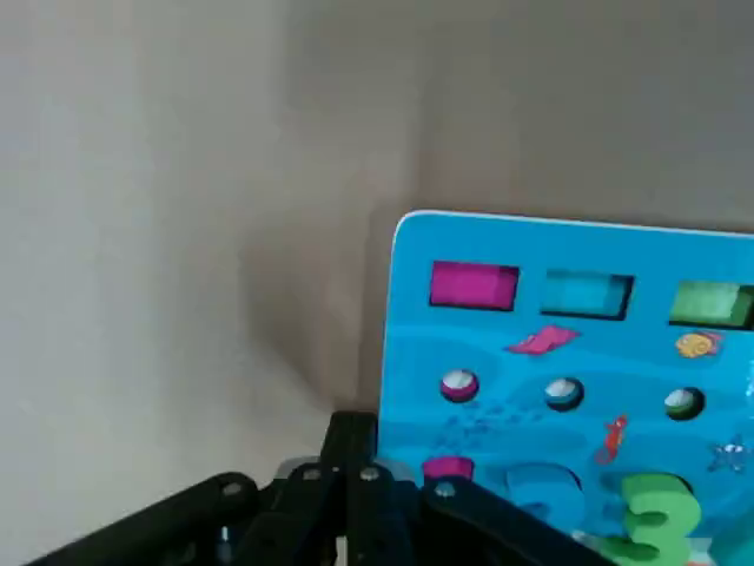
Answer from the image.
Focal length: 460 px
how wide the pink block at pixel (477,285) is? Answer in a sentence.
The span of the pink block at pixel (477,285) from edge to edge is 1.2 cm.
Any idea how far the toy board at pixel (569,366) is from the pink block at pixel (477,285)? Answer in a sentence.
The segment joining the toy board at pixel (569,366) and the pink block at pixel (477,285) has a length of 3.7 cm.
What's the z-distance of the toy board from the camera? Answer in a sentence.
The toy board lies at roughly 13.4 cm from the camera.
